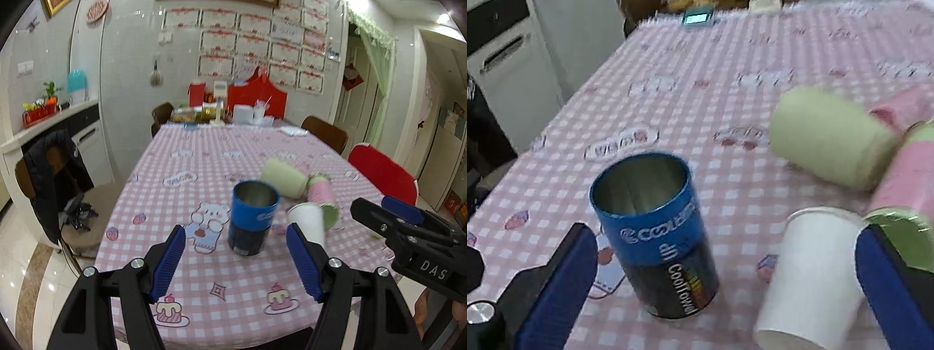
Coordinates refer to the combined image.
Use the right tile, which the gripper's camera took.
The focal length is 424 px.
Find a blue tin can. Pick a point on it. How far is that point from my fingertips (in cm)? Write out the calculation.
Where the fingertips would meet: pixel (728, 239), depth: about 12.9 cm
Blue tin can: pixel (659, 233), depth: about 24.3 cm
Forward = object depth - fingertip depth = 24.3 - 12.9 = 11.4 cm
Right of the fingertips: about -4.0 cm
Down from the fingertips: about 2.9 cm
Straight-line distance = sqrt(forward^2 + right^2 + down^2) = sqrt(11.4^2 + (-4.0)^2 + 2.9^2) = 12.4 cm
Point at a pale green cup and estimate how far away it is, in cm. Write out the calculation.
Position in the image: (832, 141)
Opposite edges: (813, 175), (851, 99)
Size in pixels = sqrt((851 - 813)^2 + (175 - 99)^2) = 85 px
Actual size: about 7.8 cm
Distance from the camera = focal length * actual size / size in pixels = 424 * 7.8 / 85 = 38.9 cm
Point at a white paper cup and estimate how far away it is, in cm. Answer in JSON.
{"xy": [812, 287], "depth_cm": 23.6}
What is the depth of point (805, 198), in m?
0.39
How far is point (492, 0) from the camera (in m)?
1.33
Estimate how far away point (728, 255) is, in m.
0.34
